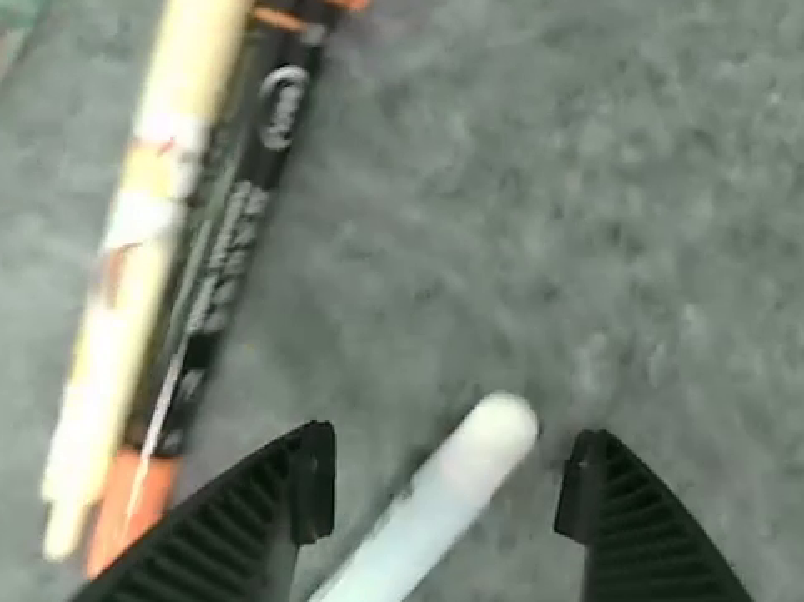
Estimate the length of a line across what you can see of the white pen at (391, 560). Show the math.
Physical span ≈ 1.2 cm
Edges: (365, 538), (418, 583)
Span in the image = √((418 - 365)² + (583 - 538)²) = 70 px
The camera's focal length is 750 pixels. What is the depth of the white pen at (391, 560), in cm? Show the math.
Depth = focal length × physical span / span in the image = 750 × 1.2 / 70 = 12.9 cm
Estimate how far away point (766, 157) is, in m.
0.117
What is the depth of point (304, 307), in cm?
12.6
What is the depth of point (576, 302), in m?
0.123
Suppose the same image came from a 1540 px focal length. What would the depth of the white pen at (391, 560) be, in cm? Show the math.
Depth = focal length × physical span / span in the image = 1540 × 1.2 / 70 = 26.4 cm
